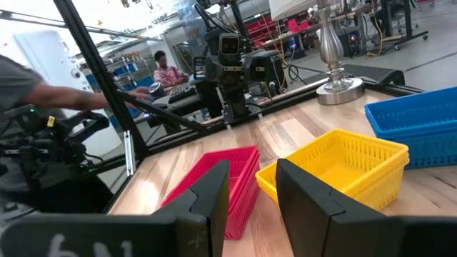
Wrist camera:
Input: Is the blue basket at 413,120 sitting left or right of the fingertips?
A. left B. right
Output: B
Input: How far would my fingertips travel in a straight line to get to the red basket at 235,154?
A. 15.2 centimetres B. 31.7 centimetres
Output: B
Input: Would the gripper still be short of the blue basket at 413,120 after advancing 19 centimetres in the direction it points?
A. Yes B. No
Output: A
